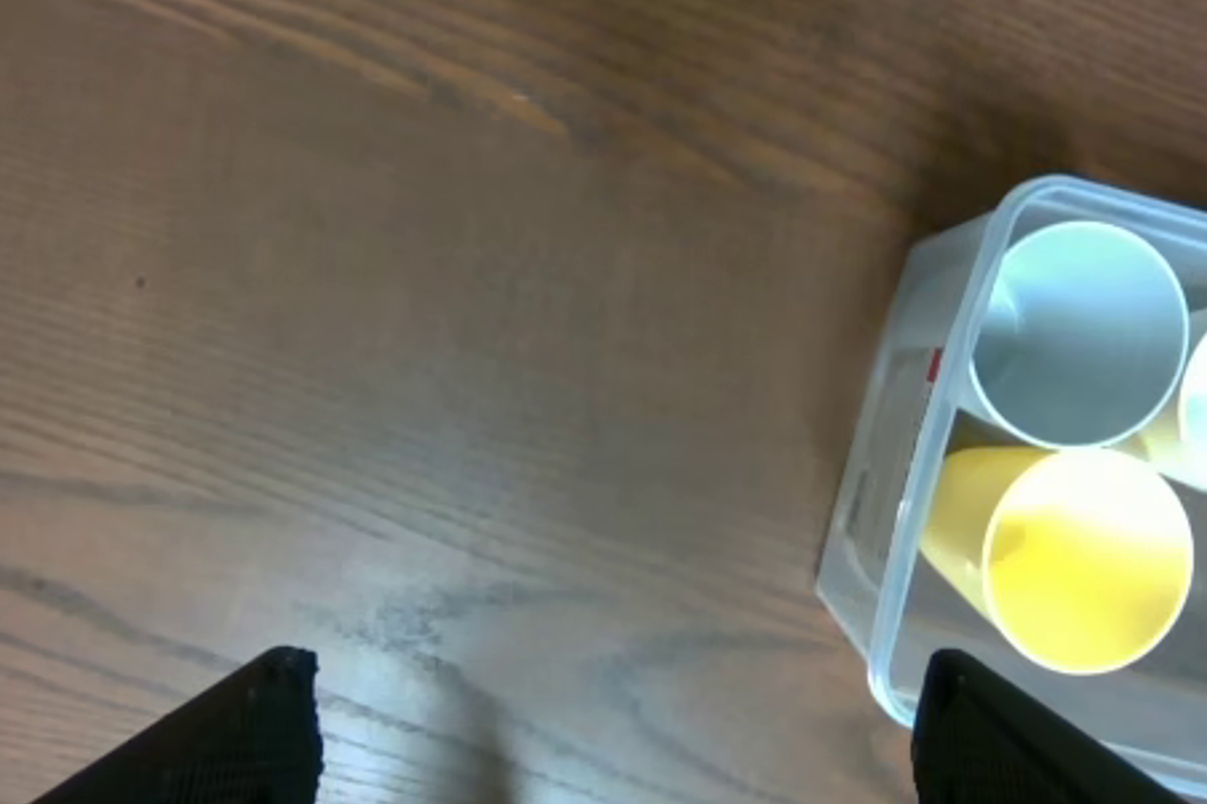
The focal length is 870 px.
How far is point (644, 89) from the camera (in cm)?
35.6
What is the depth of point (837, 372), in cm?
37.1
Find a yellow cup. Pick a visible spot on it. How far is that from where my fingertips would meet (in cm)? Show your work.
Where the fingertips would meet: at (595, 695), depth ~ 9.5 cm
Yellow cup: at (1058, 532), depth ~ 32.2 cm
Ahead = object depth - fingertip depth = 32.2 - 9.5 = 22.7 cm
Right of the fingertips ~ 17.0 cm
Down from the fingertips ~ 2.0 cm
Straight-line distance = sqrt(ahead**2 + right**2 + down**2) = sqrt(22.7**2 + 17.0**2 + 2.0**2) = 28.4 cm
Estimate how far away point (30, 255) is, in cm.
34.3
